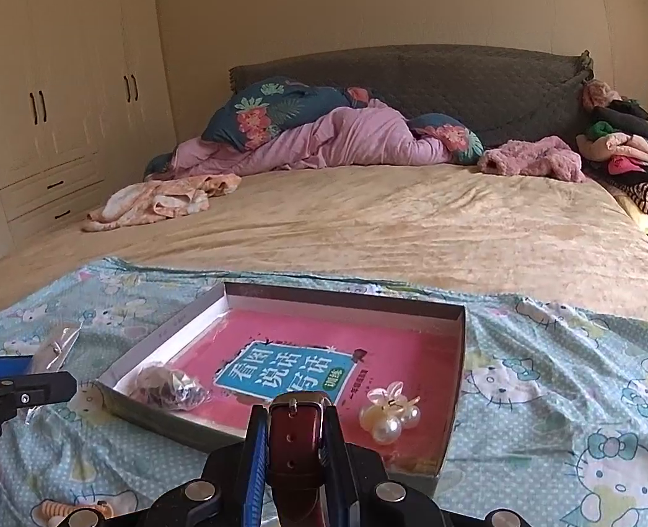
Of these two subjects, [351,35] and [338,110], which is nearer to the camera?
[338,110]

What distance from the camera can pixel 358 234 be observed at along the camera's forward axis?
719 mm

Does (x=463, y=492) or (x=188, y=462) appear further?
(x=188, y=462)

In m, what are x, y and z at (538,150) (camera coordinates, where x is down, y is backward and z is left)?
(-0.473, -1.293, -0.844)

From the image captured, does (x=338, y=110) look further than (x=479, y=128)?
No

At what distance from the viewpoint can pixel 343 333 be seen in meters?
0.412

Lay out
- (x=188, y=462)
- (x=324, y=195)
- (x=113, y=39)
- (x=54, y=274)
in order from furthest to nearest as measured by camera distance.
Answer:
(x=113, y=39)
(x=324, y=195)
(x=54, y=274)
(x=188, y=462)

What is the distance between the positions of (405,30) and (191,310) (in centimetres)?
219.3

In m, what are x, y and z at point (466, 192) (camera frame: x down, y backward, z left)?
(-0.209, -1.015, -0.401)

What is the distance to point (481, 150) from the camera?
1.424m

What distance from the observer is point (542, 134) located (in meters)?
1.630

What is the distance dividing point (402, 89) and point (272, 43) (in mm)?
1007

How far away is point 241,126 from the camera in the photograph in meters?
1.428

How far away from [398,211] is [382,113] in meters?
0.841

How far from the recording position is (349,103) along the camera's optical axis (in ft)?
5.646

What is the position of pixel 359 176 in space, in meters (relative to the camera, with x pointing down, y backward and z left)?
(-0.304, -1.301, -0.123)

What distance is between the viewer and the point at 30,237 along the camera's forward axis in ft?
5.929

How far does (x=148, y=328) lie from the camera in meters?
0.436

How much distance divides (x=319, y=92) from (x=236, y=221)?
1.032 metres

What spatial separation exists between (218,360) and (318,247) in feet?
1.095

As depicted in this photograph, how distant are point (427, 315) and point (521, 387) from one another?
12.9 cm

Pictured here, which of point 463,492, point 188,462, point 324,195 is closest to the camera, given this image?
point 463,492

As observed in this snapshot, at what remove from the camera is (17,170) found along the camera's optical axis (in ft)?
5.457
